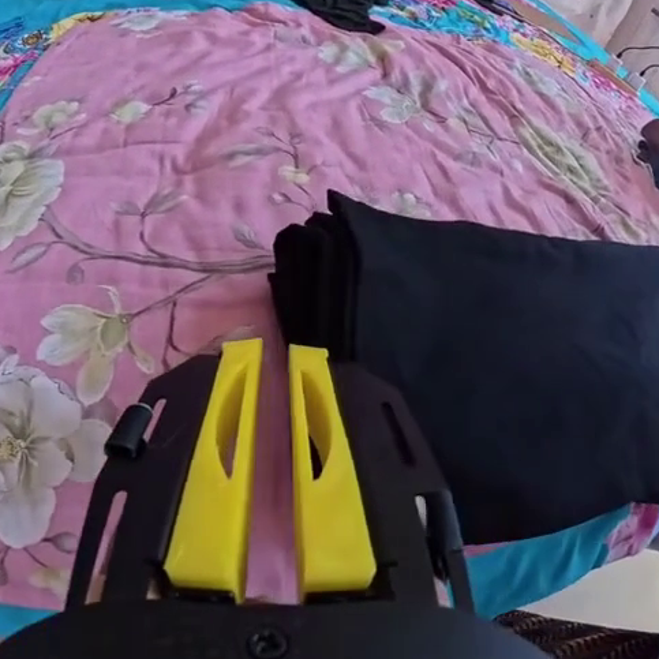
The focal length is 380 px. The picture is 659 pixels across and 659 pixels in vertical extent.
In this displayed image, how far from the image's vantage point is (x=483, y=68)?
24.80 inches

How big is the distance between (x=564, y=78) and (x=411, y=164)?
0.77 metres

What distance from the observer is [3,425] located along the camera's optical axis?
8.39 inches

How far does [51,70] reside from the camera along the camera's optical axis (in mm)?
428

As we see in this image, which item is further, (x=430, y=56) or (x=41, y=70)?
(x=430, y=56)

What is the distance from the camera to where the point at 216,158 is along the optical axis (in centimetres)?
37.2

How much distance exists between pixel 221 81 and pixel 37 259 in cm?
34.5

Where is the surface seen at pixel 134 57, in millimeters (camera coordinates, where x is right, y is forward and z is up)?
(-284, 453, 420)

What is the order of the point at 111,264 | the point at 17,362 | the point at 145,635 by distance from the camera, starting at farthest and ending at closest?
1. the point at 111,264
2. the point at 17,362
3. the point at 145,635

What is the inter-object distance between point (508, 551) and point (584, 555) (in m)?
0.10

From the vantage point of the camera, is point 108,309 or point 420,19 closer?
point 108,309

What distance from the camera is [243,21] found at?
21.85 inches

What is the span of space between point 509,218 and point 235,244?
33.0cm

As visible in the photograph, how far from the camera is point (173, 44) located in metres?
0.48

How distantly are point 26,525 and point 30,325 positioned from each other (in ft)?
0.51

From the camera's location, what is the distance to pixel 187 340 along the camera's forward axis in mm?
274

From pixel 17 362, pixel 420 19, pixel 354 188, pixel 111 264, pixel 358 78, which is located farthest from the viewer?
pixel 420 19

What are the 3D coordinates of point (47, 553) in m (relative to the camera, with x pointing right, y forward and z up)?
(-0.195, 0.195, -0.158)

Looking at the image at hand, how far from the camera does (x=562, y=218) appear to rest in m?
0.47

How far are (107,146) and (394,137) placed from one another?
0.35m

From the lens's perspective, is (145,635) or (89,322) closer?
(145,635)

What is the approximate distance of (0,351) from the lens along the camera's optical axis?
9.12 inches

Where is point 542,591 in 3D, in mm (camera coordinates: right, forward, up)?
(221, 301, -256)
